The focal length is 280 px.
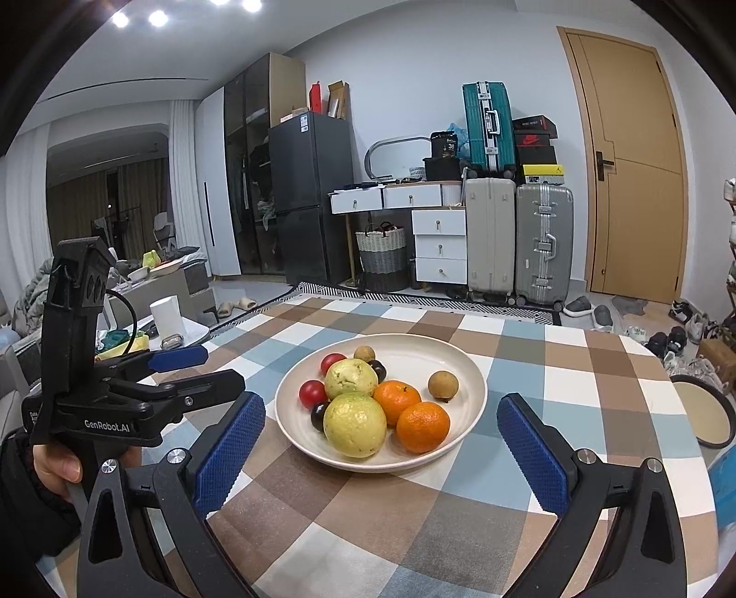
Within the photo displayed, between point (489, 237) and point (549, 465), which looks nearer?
point (549, 465)

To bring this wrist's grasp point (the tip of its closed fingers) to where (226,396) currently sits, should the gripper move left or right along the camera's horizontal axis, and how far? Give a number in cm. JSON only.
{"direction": "left", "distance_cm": 9.1}

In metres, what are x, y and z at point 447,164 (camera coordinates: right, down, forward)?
(0.498, -1.149, 1.858)

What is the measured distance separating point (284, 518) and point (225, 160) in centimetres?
346.2

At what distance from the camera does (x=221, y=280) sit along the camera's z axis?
3273 millimetres

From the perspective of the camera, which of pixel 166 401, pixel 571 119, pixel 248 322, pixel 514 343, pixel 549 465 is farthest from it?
pixel 571 119

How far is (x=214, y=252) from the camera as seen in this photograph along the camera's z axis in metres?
3.076

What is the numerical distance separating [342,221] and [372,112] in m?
1.141

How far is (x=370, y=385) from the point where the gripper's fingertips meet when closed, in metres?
0.085

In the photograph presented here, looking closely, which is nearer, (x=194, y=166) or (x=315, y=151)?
(x=315, y=151)

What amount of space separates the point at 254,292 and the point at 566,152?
3134mm

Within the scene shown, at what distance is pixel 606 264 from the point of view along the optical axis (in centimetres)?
194.4

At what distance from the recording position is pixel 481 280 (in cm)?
206.0

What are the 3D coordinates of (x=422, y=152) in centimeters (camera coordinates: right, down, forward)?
(36.0, -144.8, 215.8)

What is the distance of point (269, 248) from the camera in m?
2.844

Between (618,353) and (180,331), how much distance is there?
899 millimetres

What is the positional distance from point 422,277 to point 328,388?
6.990 ft

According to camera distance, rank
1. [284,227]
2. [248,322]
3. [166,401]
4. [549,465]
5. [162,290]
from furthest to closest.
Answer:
[284,227]
[162,290]
[248,322]
[166,401]
[549,465]

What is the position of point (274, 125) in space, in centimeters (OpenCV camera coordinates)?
(-100.7, -180.8, 206.4)

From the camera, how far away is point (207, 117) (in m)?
2.304

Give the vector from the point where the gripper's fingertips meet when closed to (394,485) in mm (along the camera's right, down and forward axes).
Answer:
(7, 73, 33)

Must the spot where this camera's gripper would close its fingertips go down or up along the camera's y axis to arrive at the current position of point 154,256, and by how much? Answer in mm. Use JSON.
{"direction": "up", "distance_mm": 343}

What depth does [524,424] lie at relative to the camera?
0.265 ft

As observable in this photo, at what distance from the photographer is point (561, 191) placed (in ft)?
4.922

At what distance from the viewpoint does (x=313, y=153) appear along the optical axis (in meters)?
2.041

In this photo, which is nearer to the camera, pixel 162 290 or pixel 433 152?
pixel 162 290

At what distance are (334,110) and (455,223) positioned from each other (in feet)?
5.500
